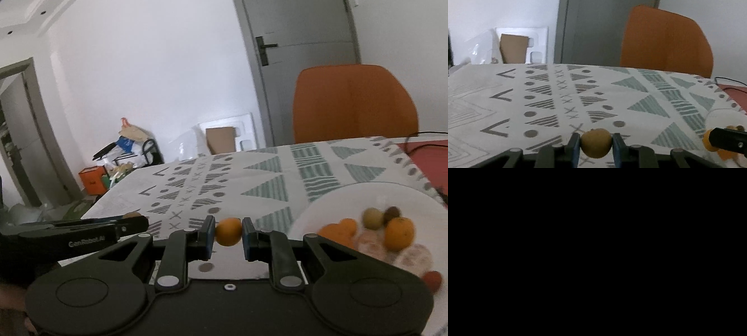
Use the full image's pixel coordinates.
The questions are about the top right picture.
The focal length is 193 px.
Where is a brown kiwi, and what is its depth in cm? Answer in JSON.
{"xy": [596, 143], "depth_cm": 13.4}
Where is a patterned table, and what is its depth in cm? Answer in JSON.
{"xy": [470, 106], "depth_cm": 26.4}
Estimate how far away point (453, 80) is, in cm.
31.7
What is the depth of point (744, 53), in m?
0.79
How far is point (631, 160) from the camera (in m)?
0.10
